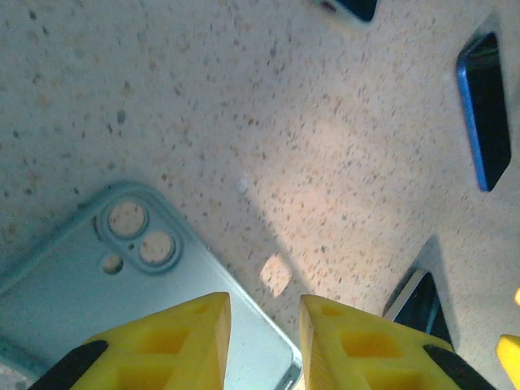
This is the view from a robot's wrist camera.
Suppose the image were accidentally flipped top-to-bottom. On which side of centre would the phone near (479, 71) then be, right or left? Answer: right
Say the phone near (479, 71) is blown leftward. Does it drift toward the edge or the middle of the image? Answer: the middle
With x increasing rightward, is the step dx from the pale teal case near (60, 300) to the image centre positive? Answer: yes
